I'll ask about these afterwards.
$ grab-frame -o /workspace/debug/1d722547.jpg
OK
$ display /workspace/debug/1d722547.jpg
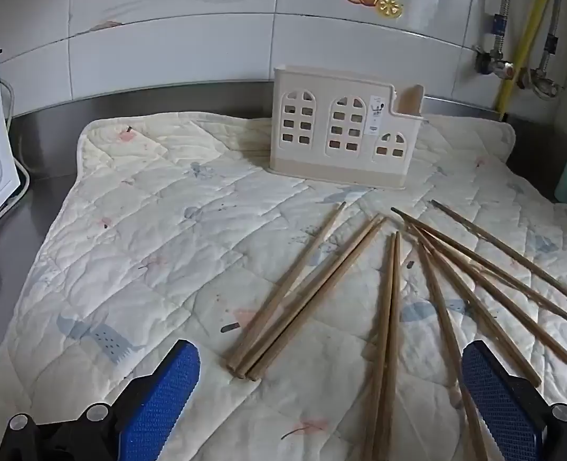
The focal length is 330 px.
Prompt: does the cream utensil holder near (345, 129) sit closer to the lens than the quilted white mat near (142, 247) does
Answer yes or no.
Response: no

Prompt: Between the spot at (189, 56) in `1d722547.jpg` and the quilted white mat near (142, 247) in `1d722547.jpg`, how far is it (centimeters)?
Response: 30.2 cm

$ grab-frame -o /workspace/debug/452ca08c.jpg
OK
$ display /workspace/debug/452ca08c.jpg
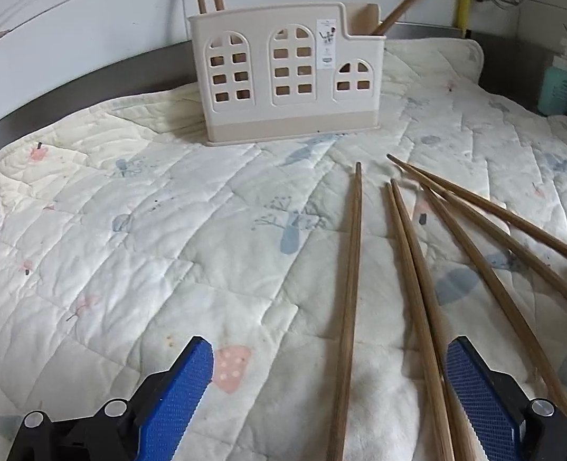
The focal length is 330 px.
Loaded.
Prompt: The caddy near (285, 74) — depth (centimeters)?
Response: 29.4 cm

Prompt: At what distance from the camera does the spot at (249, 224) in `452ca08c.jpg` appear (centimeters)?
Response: 22.7 cm

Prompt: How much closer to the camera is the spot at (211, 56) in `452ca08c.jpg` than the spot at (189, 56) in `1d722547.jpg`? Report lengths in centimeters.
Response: 14.7 cm

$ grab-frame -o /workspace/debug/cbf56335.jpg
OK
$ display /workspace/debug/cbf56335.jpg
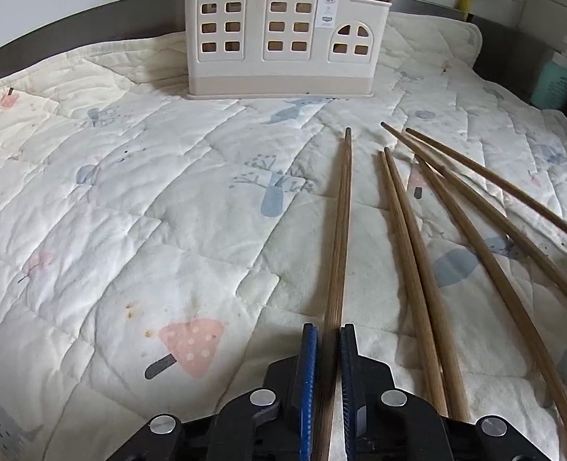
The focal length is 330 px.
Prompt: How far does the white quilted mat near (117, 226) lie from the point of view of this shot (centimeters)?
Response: 17.0 cm

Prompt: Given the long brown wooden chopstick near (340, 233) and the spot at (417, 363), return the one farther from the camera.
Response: the long brown wooden chopstick near (340, 233)

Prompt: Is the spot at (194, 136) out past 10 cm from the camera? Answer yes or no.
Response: yes

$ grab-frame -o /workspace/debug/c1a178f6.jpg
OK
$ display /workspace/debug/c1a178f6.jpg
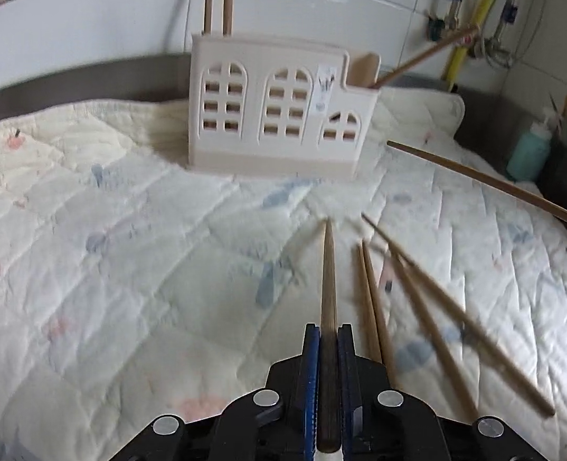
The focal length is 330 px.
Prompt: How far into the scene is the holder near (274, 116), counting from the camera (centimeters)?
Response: 30.6 cm

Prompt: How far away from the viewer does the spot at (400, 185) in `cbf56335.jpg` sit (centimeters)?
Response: 19.7 cm

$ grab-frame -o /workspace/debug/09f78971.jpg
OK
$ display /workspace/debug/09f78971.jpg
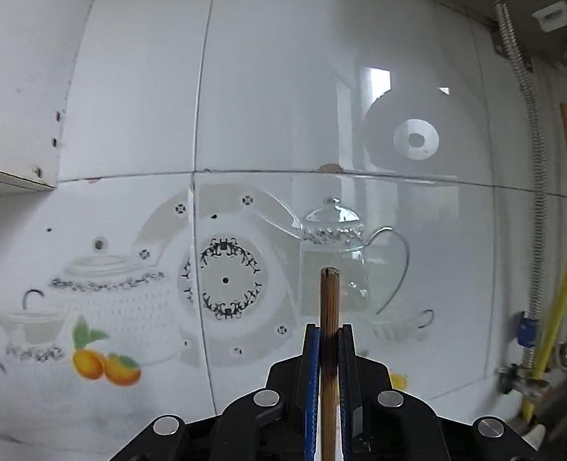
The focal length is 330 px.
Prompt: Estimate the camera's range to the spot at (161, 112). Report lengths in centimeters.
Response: 24.4 cm

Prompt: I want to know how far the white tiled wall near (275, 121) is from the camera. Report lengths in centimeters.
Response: 26.7 cm

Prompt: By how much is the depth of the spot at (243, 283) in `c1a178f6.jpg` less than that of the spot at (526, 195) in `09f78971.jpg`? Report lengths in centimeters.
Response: 12.4 cm

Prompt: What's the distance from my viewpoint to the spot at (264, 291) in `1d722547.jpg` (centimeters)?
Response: 26.1 cm

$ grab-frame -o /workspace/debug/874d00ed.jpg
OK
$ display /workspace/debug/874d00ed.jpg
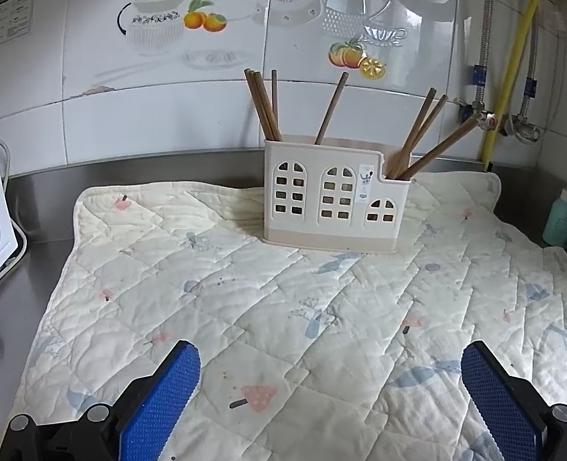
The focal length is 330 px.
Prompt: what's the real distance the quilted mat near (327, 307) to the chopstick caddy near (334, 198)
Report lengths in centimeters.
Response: 14.7 cm

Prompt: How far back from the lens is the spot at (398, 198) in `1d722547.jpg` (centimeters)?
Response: 40.3 cm

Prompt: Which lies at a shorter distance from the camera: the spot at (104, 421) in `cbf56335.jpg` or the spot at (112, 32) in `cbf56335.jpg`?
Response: the spot at (104, 421) in `cbf56335.jpg`

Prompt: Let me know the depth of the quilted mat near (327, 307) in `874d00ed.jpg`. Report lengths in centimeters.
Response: 33.2 cm

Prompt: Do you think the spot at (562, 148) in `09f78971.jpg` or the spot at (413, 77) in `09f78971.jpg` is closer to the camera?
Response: the spot at (413, 77) in `09f78971.jpg`

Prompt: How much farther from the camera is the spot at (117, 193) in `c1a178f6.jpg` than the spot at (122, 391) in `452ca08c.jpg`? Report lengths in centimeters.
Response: 15.3 cm

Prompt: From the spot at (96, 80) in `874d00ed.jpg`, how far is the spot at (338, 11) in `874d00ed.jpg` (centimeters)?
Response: 38.6 cm

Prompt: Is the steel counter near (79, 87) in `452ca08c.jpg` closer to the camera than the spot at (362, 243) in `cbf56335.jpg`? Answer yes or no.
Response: no

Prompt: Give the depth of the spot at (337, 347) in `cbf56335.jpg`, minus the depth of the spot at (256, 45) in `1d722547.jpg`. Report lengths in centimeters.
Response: -31.1 cm

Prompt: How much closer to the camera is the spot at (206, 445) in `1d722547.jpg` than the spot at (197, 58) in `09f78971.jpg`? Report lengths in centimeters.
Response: 9.3 cm

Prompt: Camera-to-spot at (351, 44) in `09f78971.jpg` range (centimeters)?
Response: 28.3 cm

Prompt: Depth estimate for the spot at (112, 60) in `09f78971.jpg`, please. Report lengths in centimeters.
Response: 23.1 cm

